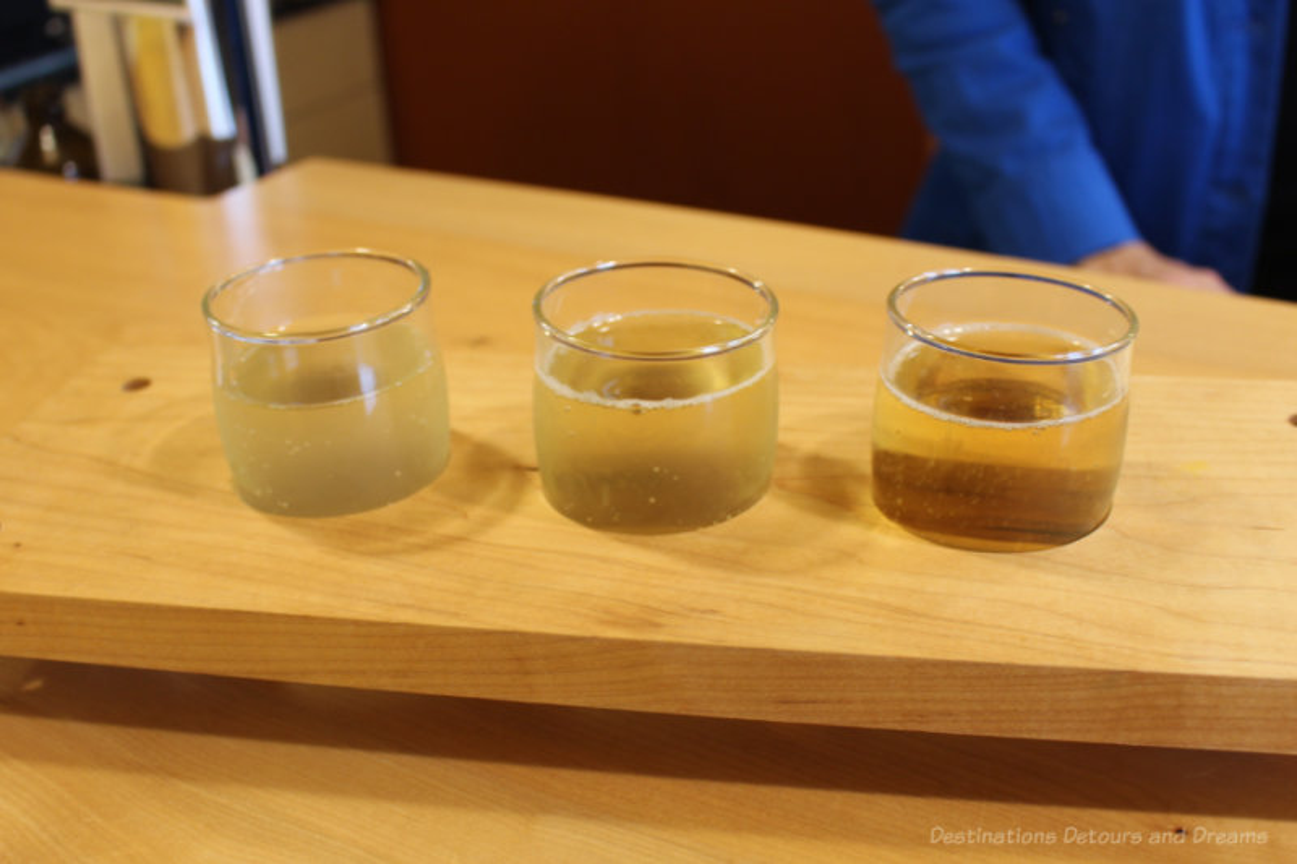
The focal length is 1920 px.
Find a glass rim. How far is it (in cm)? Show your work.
Pixel: (1007, 359)
Endpoints: (887, 303), (1137, 333)
Span in the image = sqrt((1137 - 887)^2 + (333 - 303)^2) = 252 px
Real span ≈ 6.2 cm
Depth = focal length * real span / span in the image = 1920 * 6.2 / 252 = 47.2 cm
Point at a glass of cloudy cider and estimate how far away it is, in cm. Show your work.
Pixel: (999, 407)
Endpoints: (970, 547), (1028, 274)
Span in the image = sqrt((1028 - 970)^2 + (547 - 274)^2) = 279 px
Real span ≈ 6.8 cm
Depth = focal length * real span / span in the image = 1920 * 6.8 / 279 = 46.8 cm
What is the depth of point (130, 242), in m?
0.68
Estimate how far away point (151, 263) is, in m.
0.66
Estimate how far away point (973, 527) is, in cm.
47.3
